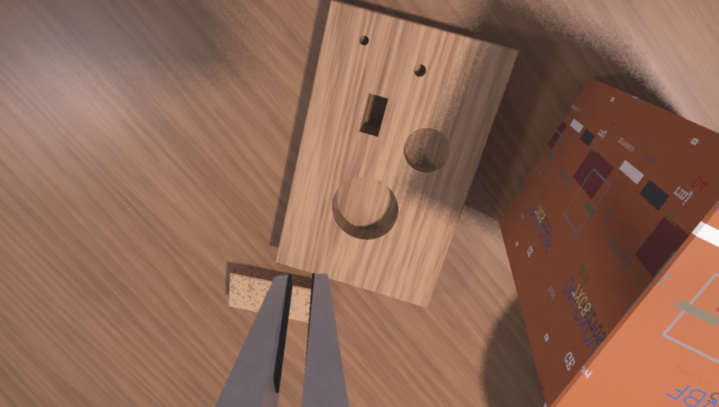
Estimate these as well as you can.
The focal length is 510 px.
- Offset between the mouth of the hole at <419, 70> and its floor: 0.007 metres
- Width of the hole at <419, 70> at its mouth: 0.006 metres
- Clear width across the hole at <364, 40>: 0.004 metres
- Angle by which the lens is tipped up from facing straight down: 22 deg
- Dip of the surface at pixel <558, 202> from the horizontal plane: 90 deg
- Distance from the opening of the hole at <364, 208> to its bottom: 0.014 metres
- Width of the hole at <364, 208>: 0.035 metres
